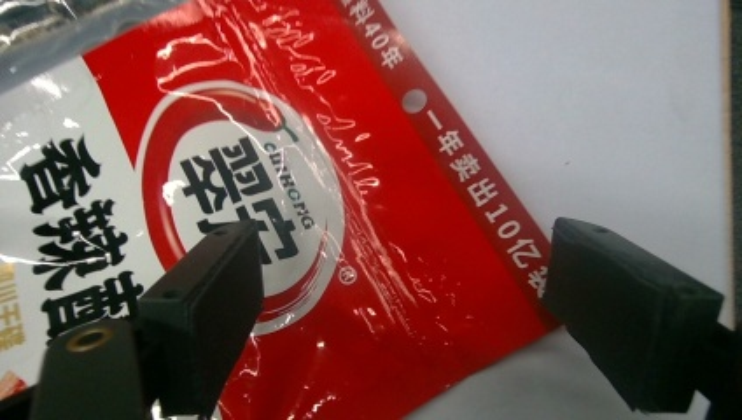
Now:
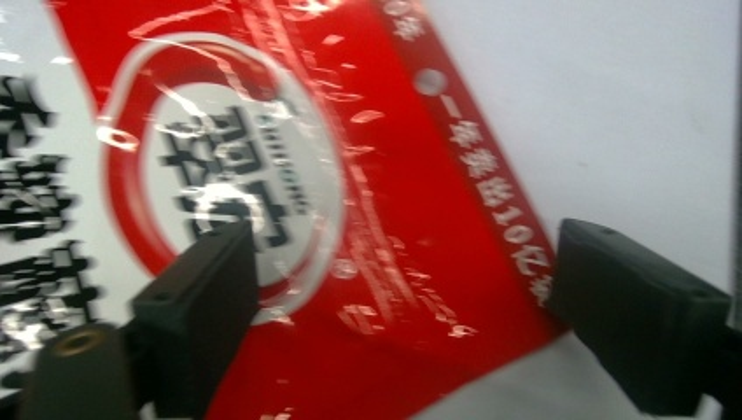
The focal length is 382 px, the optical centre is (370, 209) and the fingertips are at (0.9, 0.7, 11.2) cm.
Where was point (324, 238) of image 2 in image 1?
[328, 248]
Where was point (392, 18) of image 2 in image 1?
[379, 51]
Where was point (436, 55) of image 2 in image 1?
[419, 77]
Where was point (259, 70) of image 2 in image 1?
[264, 107]
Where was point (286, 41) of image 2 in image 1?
[287, 81]
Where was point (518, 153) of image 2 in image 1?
[505, 156]
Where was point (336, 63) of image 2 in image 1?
[331, 96]
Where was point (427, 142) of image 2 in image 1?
[417, 155]
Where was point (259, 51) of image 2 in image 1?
[263, 91]
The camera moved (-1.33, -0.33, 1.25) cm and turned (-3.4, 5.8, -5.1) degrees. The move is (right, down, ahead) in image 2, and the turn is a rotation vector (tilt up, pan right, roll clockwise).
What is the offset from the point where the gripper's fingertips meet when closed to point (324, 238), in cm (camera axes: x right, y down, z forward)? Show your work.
In image 1: (328, 248)
Lens distortion: small
Corrected for the turn = (328, 248) rotated by (3.4, -5.8, 5.1) degrees = (286, 220)
Disparity in x = 286 − 324 = -38 px
Pixels from centre = 286 − 370 = -84 px
Depth = (focal length × move right − pixels from centre × move ahead) / disparity = (382 × (-1.33) − (-84) × 1.25) / (-38) = (-508.06 − (-105)) / (-38) = -403.06 / (-38) = 10.6 cm
Right of the camera = (x − centre x) × depth / focal length = (324 − 370) × 10.6 / 382 = -1.3 cm
Down from the camera = (y − centre y) × depth / focal length = (238 − 209) × 10.6 / 382 = 0.8 cm
Offset = (right, down, depth) − fingertips = (-1.3, 0.8, 10.6) − (0.9, 0.7, 11.2) = (-2.2, 0.1, -0.6) cm
Between the fingers? maybe
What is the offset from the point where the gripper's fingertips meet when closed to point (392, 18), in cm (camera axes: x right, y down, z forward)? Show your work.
In image 1: (379, 51)
Lens distortion: small
Corrected for the turn = (379, 51) rotated by (3.4, -5.8, 5.1) degrees = (355, 23)
Disparity in x = 355 − 392 = -37 px
Pixels from centre = 355 − 370 = -15 px
Depth = (focal length × move right − pixels from centre × move ahead) / disparity = (382 × (-1.33) − (-15) × 1.25) / (-37) = (-508.06 − (-18.75)) / (-37) = -489.31 / (-37) = 13.2 cm
Right of the camera = (x − centre x) × depth / focal length = (392 − 370) × 13.2 / 382 = 0.8 cm
Down from the camera = (y − centre y) × depth / focal length = (18 − 209) × 13.2 / 382 = -6.6 cm
Offset = (right, down, depth) − fingertips = (0.8, -6.6, 13.2) − (0.9, 0.7, 11.2) = (-0.1, -7.3, 2.0) cm
Between the fingers? no
